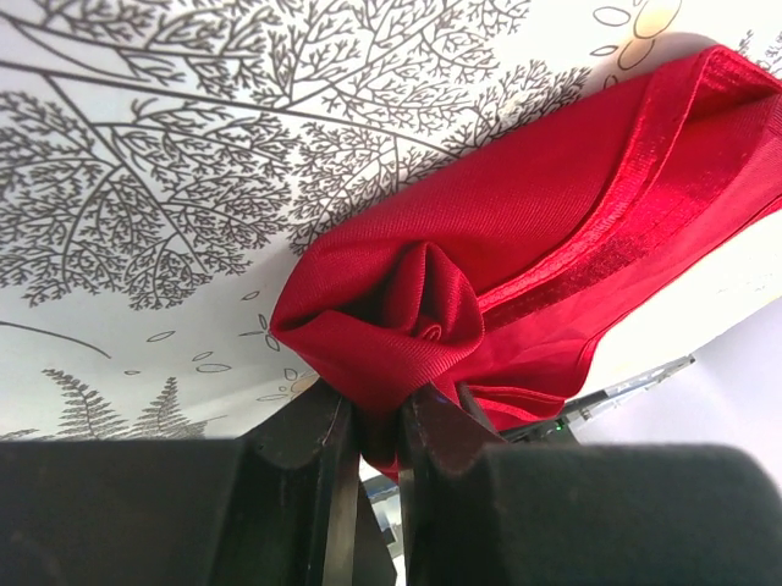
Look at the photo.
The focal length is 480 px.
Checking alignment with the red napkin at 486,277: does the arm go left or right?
right
